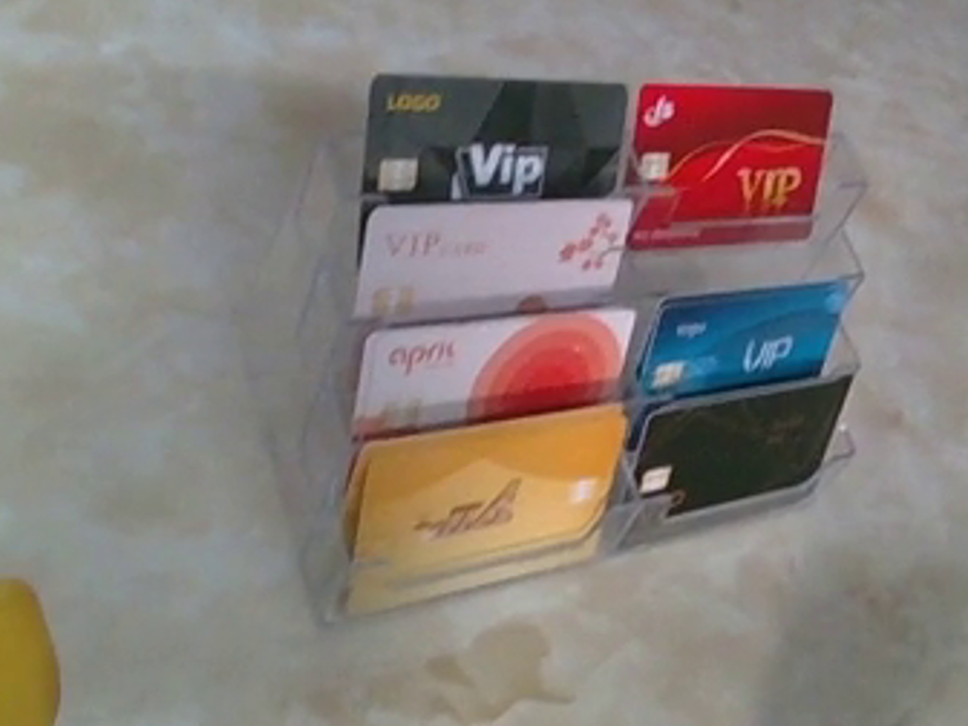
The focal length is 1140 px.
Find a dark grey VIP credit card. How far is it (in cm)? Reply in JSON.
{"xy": [447, 136], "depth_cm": 31.8}
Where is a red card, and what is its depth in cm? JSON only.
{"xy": [736, 151], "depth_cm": 38.0}
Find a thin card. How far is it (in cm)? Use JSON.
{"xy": [436, 257], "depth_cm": 31.5}
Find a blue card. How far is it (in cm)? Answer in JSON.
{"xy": [762, 335], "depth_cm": 38.7}
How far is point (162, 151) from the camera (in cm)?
39.3
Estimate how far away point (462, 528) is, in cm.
33.2
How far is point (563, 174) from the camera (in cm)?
34.4
